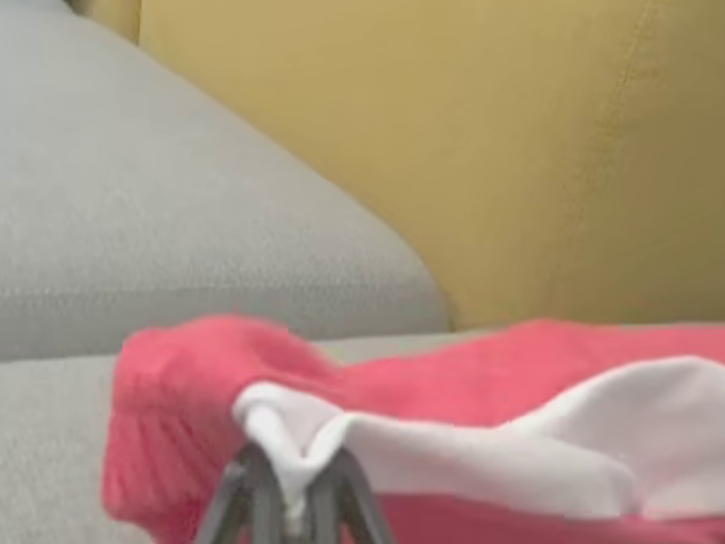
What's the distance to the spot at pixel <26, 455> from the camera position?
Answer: Looking through the camera, the spot at pixel <26, 455> is about 31.0 centimeters away.
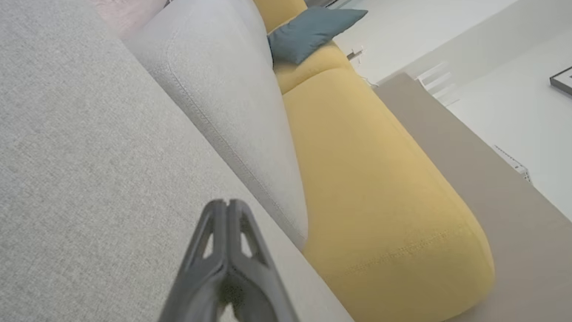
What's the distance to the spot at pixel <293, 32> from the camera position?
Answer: Looking through the camera, the spot at pixel <293, 32> is about 199.1 centimeters away.
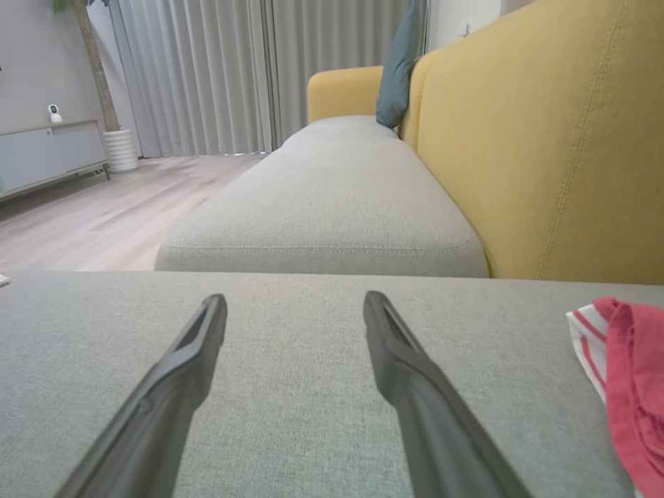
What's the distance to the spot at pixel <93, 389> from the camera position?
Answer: Looking through the camera, the spot at pixel <93, 389> is about 20.0 centimeters away.
